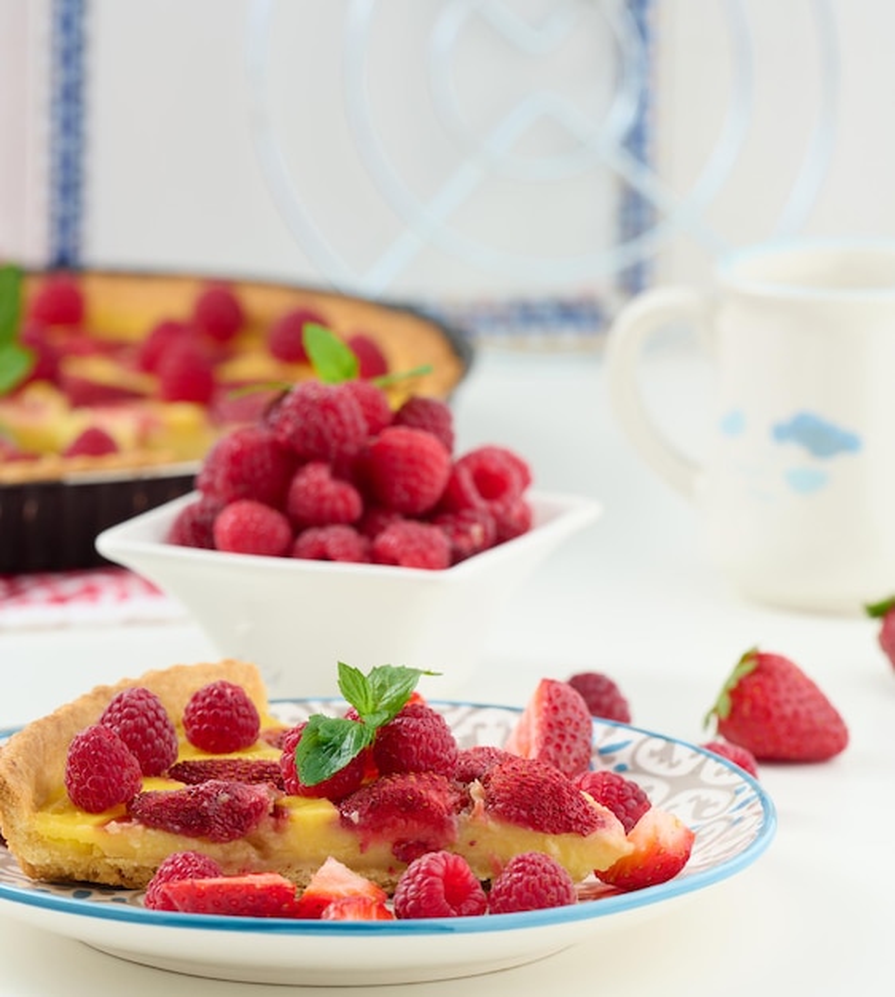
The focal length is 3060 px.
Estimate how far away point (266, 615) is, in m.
0.848
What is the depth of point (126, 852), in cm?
70.0
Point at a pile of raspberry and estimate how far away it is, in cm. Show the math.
Location: (355, 484)
Edge pixels: (196, 481), (527, 484)
Size in pixels = √((527 - 196)² + (484 - 481)²) = 331 px
Actual size ≈ 9.3 cm
Depth = focal length × actual size / size in pixels = 3060 × 9.3 / 331 = 86.0 cm
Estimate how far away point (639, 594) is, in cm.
102.8
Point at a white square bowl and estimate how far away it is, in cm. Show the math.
Location: (340, 598)
Edge pixels: (110, 559), (597, 516)
Size in pixels = √((597 - 110)² + (559 - 516)²) = 489 px
Actual size ≈ 13.5 cm
Depth = focal length × actual size / size in pixels = 3060 × 13.5 / 489 = 84.5 cm
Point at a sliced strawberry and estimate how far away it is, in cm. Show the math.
Location: (233, 895)
Edge pixels: (160, 892), (293, 895)
Size in pixels = √((293 - 160)² + (895 - 892)²) = 133 px
Actual size ≈ 2.9 cm
Depth = focal length × actual size / size in pixels = 3060 × 2.9 / 133 = 66.7 cm
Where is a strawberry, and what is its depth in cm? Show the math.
Location: (777, 712)
Edge pixels: (725, 684), (844, 747)
Size in pixels = √((844 - 725)² + (747 - 684)²) = 135 px
Actual size ≈ 3.6 cm
Depth = focal length × actual size / size in pixels = 3060 × 3.6 / 135 = 81.6 cm
